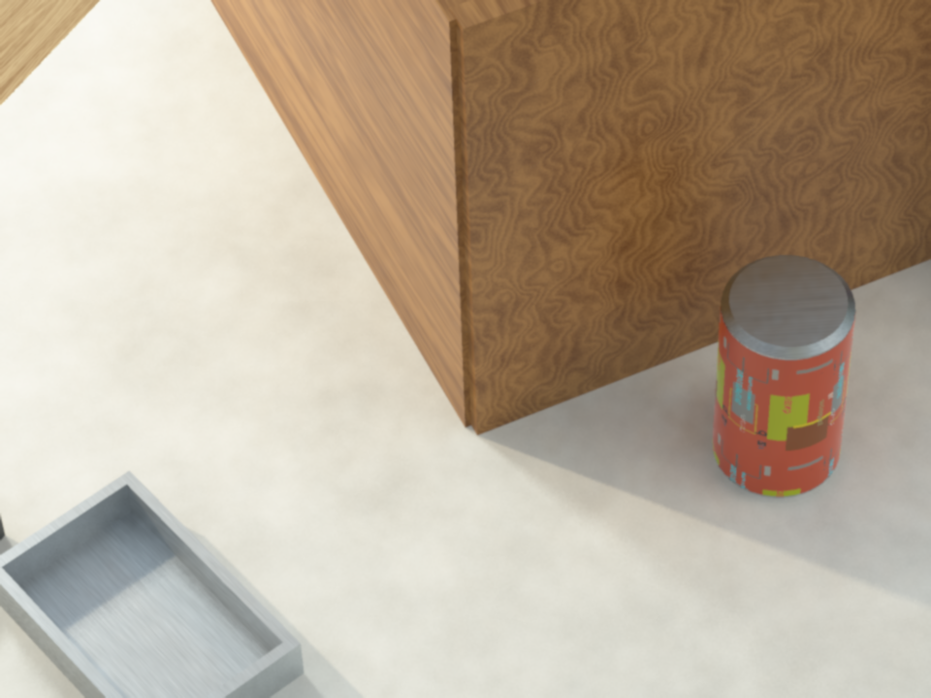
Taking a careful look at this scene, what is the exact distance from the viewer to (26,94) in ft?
6.091

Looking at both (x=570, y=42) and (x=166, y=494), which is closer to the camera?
(x=570, y=42)

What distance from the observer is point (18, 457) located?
1.694 meters

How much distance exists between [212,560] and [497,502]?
6.03 inches

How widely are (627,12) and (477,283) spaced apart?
173 mm

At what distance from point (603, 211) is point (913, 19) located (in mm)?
179

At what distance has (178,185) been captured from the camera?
181.0 centimetres

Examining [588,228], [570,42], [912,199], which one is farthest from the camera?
[912,199]

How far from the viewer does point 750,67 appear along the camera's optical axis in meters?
1.572

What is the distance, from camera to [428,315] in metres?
1.687

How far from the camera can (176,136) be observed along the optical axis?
6.015 ft

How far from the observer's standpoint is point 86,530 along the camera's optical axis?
1649 millimetres

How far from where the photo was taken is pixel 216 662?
1607 millimetres

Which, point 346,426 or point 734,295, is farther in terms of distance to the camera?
point 346,426

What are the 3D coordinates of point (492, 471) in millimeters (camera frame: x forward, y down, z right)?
(1680, 63, 14)

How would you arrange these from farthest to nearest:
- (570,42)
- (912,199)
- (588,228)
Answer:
(912,199)
(588,228)
(570,42)

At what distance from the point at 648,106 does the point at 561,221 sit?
0.251 feet

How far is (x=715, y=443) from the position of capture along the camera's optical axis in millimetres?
1668

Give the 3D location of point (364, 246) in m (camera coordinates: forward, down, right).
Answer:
(1.764, -0.056, -0.055)

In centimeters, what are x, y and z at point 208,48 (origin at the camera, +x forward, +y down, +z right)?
(187.6, -17.3, -14.8)

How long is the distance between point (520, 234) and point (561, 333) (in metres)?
0.091

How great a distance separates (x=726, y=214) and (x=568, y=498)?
0.547 feet
